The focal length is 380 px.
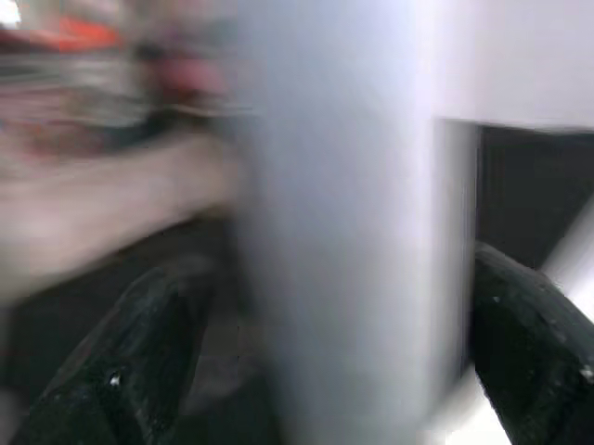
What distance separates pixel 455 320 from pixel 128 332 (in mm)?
59

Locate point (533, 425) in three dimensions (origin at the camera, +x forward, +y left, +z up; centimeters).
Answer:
(6.2, -3.8, -3.3)

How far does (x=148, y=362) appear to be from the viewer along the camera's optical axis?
0.215 ft

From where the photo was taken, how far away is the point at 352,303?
6.5 centimetres

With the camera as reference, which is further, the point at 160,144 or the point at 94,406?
the point at 160,144

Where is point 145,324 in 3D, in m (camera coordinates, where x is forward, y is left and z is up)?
(0.067, 0.028, -0.018)

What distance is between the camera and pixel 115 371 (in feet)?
0.198

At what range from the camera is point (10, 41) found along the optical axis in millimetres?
805

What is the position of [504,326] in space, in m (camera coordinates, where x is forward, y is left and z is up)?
(0.067, -0.037, -0.019)

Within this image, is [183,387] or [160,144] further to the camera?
[160,144]

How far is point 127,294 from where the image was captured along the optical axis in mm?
75

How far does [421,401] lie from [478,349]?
14mm

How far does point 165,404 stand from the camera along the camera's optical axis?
6.6 cm

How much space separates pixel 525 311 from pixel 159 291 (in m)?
0.067

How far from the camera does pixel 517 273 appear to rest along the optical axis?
68 mm

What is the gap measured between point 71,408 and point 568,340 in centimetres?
7.6

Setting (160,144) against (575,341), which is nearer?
(575,341)

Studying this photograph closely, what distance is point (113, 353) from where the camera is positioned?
62 millimetres

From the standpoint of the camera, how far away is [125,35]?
2.669ft

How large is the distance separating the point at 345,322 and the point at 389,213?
0.067 feet
